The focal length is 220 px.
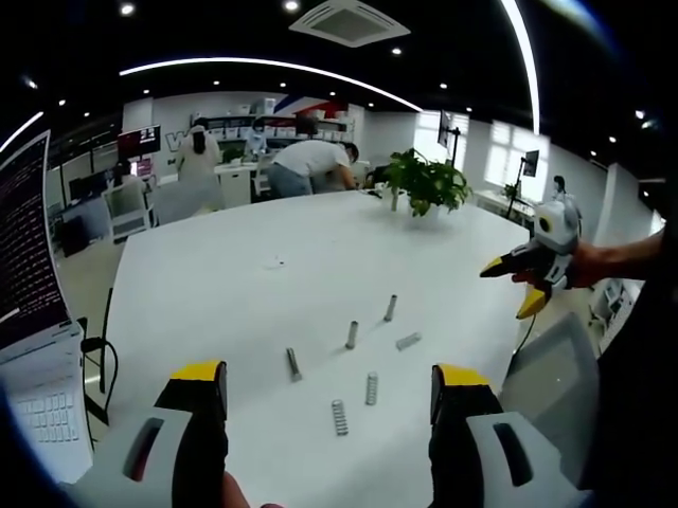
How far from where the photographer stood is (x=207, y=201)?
1122mm

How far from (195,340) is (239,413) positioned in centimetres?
16.9

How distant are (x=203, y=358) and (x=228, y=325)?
0.281 feet

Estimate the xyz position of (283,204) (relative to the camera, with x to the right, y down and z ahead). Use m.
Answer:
(-0.253, -0.300, 1.080)

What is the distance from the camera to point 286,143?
204.27 inches

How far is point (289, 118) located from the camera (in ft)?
16.366

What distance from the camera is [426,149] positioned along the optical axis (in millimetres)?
5153

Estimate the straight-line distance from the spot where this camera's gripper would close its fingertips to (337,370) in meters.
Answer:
0.232

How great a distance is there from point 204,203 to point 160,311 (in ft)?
3.084

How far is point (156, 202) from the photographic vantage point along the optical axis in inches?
33.32

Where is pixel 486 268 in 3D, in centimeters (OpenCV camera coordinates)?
(25.1, 0.6, 30.6)

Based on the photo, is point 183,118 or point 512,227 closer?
point 512,227

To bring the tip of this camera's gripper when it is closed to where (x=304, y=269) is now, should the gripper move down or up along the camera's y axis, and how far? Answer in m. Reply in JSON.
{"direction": "up", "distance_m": 0.046}

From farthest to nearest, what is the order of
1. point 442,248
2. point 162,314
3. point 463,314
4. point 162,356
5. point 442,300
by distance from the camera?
1. point 442,248
2. point 442,300
3. point 463,314
4. point 162,314
5. point 162,356

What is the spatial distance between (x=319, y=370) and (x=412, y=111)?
23.225 ft

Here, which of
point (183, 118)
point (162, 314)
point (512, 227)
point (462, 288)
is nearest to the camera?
point (162, 314)

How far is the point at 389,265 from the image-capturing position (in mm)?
623

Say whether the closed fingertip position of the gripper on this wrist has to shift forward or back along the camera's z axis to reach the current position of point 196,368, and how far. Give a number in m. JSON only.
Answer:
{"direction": "back", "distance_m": 0.039}

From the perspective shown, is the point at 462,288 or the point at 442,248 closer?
the point at 462,288

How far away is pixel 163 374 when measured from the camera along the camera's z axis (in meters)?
0.255

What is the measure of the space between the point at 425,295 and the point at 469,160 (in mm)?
5854

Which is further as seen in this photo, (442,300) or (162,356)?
(442,300)

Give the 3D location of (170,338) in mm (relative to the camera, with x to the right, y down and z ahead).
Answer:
(-307, 139, 322)

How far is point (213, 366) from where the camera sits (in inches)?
3.24

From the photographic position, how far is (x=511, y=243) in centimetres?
92.3

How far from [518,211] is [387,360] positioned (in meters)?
3.258

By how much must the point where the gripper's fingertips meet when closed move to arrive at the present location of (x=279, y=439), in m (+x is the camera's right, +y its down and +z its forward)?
(-0.073, 0.164, 0.098)
